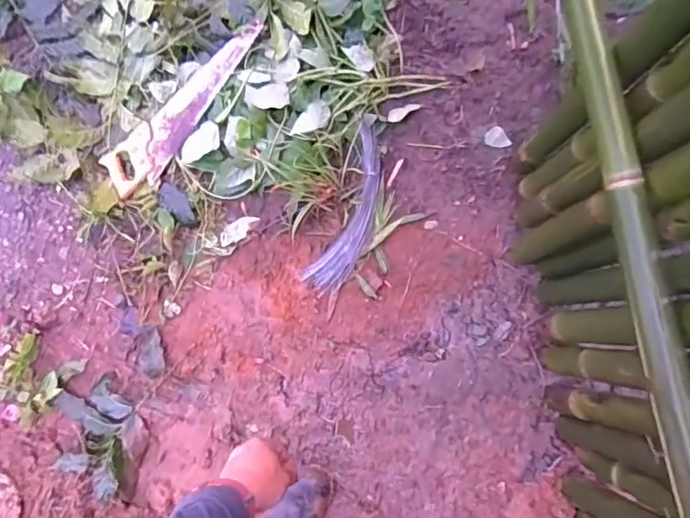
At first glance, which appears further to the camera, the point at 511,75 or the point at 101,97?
the point at 101,97

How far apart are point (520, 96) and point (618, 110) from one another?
42.2cm

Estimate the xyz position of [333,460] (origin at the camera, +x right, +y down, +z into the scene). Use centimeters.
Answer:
(-2.3, 40.8, 102.0)

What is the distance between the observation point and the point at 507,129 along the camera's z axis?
1002 millimetres

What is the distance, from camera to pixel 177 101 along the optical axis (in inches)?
44.30

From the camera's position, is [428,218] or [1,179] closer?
[428,218]

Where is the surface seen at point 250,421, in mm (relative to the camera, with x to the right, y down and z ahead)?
(-198, 341, 1057)

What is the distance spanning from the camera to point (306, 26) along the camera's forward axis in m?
1.03

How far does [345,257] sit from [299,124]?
0.939 feet

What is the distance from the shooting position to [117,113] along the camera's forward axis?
46.28 inches

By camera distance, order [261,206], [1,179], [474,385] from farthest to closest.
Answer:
[1,179] > [261,206] > [474,385]

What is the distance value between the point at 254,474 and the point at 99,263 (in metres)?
0.79

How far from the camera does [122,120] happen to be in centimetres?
117.6

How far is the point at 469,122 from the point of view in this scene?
1009 mm

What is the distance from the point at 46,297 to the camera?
118.0 cm

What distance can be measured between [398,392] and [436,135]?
0.52 metres

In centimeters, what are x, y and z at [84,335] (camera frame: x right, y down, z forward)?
(-59.5, 17.5, 115.3)

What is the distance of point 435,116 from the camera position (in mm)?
1023

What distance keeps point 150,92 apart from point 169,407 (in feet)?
2.29

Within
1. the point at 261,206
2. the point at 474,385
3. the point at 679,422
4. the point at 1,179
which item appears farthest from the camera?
the point at 1,179

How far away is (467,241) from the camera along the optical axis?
100.6 cm

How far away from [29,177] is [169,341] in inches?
21.74

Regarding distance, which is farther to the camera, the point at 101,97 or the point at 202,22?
the point at 101,97
